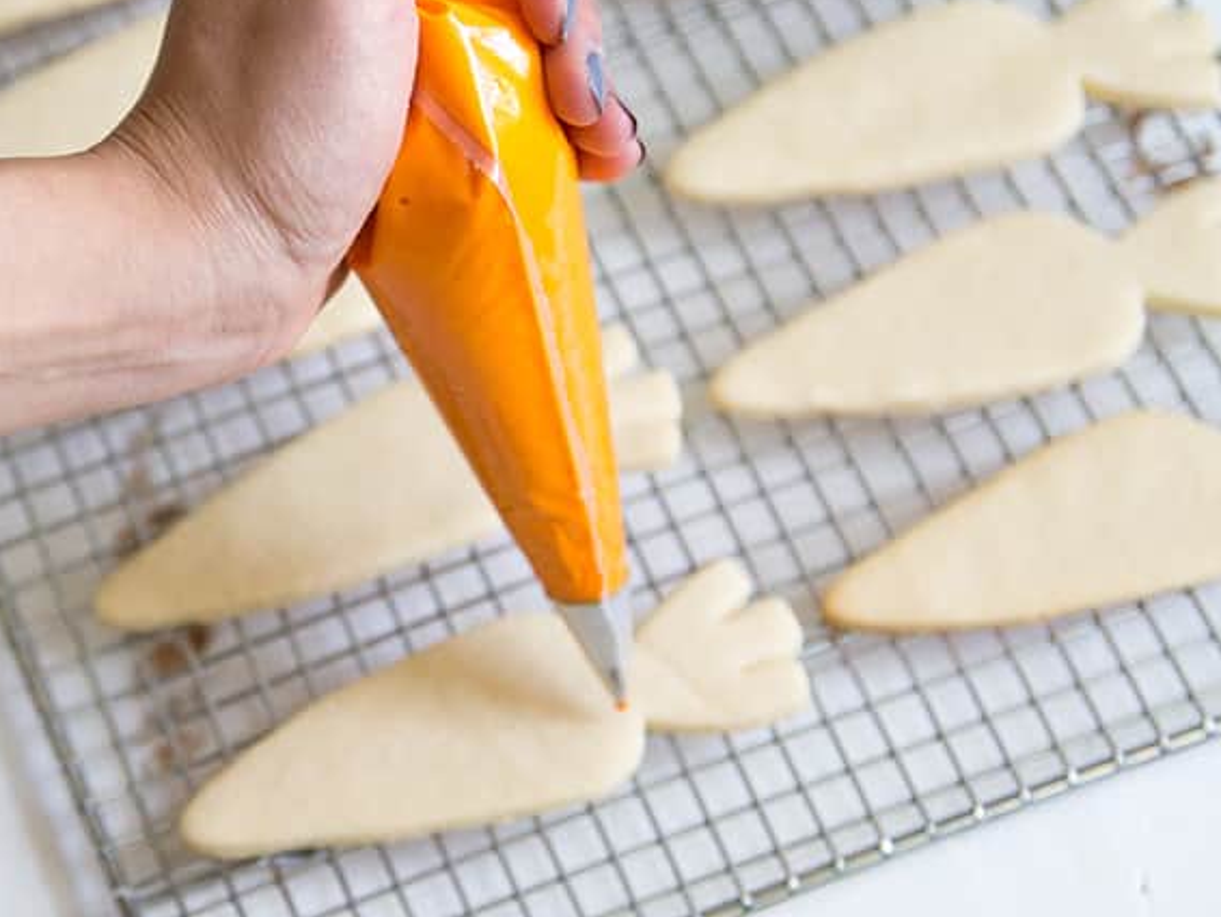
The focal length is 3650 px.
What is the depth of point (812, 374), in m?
0.724
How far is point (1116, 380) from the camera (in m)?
0.737
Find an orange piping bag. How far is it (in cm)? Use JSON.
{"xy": [473, 208], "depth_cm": 62.1}
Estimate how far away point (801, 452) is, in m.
0.733
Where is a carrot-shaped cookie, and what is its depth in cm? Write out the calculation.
Location: (501, 728)
Edges: (184, 818), (797, 635)
Span in the image = sqrt((797 - 184)**2 + (818 - 635)**2) = 640 px
Real span ~ 12.1 cm
Distance = focal length * real span / span in the image = 3650 * 12.1 / 640 = 69.0 cm
